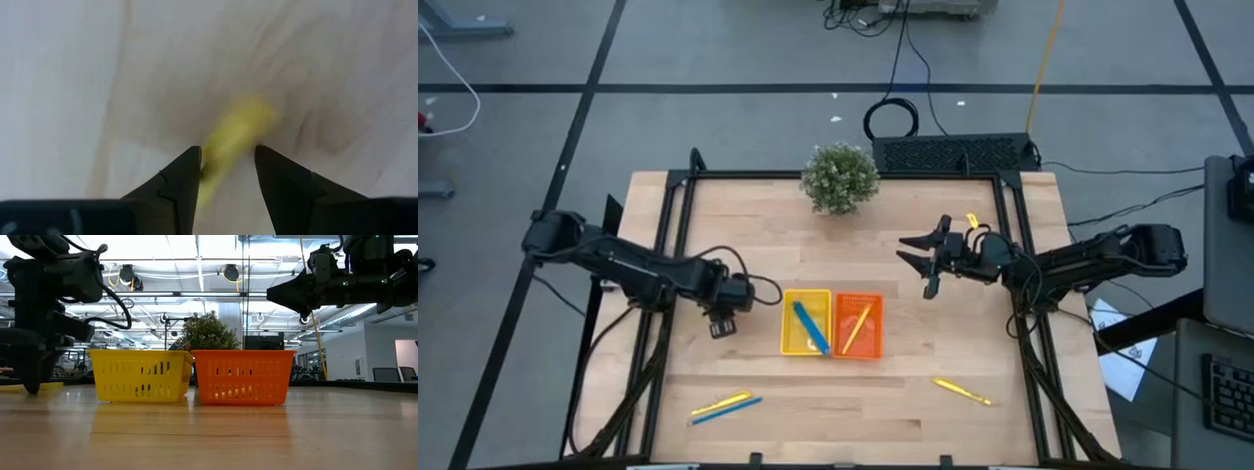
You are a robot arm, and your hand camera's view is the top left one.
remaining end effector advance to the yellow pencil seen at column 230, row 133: 7 mm
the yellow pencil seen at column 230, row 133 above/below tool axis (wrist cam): 10 mm up
